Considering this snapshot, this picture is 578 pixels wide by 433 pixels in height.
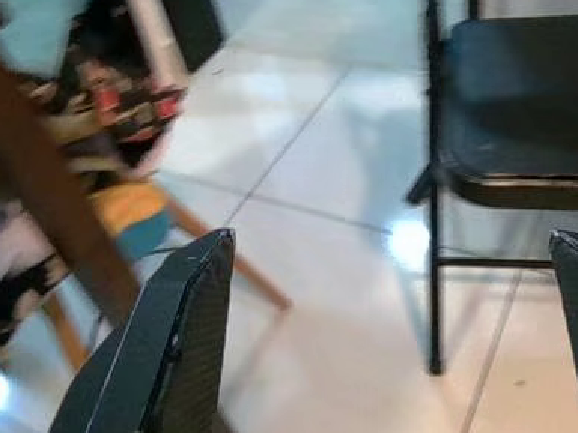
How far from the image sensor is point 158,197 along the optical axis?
0.763 metres

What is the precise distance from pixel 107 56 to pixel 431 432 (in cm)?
66.0

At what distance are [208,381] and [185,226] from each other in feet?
2.852

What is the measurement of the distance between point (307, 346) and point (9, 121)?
0.651 meters

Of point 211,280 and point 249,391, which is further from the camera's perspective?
point 249,391

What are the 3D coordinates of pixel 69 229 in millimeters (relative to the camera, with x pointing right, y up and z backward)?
(-195, -10, -574)

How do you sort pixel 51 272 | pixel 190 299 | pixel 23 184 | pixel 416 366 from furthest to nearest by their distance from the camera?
pixel 416 366 → pixel 51 272 → pixel 23 184 → pixel 190 299

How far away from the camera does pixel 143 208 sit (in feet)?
2.408

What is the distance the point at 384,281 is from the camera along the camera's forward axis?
1071mm

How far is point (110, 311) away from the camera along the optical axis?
25.87 inches

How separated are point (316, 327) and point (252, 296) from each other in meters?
0.133

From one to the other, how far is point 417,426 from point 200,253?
0.874 meters

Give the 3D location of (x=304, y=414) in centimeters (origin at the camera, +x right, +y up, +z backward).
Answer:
(2.5, -29.1, -94.0)

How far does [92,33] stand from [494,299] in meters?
0.722

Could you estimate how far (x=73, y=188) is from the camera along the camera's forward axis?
561 mm

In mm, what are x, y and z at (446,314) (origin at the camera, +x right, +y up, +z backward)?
(258, -161, -1008)

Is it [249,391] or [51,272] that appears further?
[249,391]

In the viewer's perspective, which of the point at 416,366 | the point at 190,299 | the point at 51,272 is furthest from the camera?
the point at 416,366

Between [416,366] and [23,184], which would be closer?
[23,184]

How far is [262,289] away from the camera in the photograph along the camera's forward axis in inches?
41.17

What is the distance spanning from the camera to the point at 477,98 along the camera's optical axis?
30.35 inches

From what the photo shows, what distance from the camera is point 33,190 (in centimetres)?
52.3

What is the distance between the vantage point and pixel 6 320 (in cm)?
65.2
